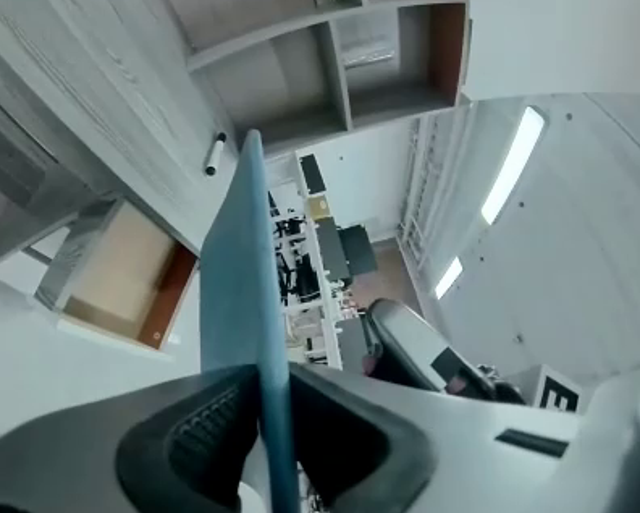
Input: I need to know: is pixel x=432, y=279 over 800 cm from the camera?
Output: No
Input: Which one is farther, camera-wise: pixel x=485, y=332 or pixel x=126, y=50?
Output: pixel x=485, y=332
Input: farther from camera: pixel x=293, y=442 or pixel x=461, y=316?
Output: pixel x=461, y=316
Input: What's the depth to pixel x=149, y=34 (cm)? Digits only.
Output: 21.3
Input: For this image, determine the depth of pixel x=209, y=94. Measure in cm. Digits only.
Output: 42.1
